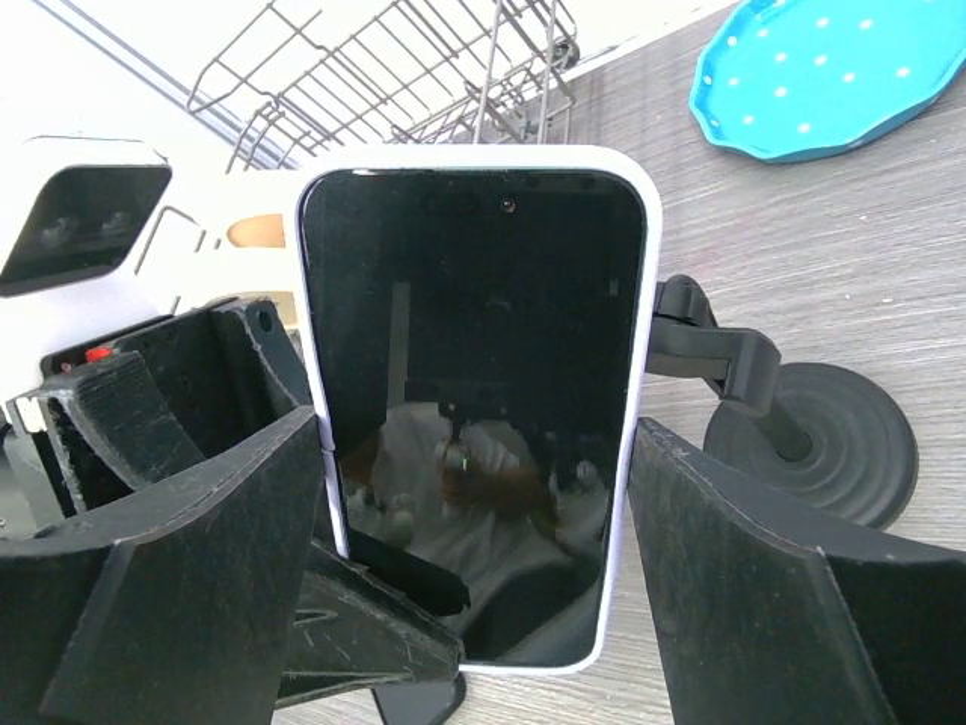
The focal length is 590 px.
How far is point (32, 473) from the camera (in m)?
0.143
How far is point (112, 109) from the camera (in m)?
0.706
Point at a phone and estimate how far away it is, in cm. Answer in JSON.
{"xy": [474, 298], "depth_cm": 12.5}
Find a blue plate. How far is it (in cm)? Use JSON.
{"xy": [800, 79], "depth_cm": 44.2}
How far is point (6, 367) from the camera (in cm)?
14.6
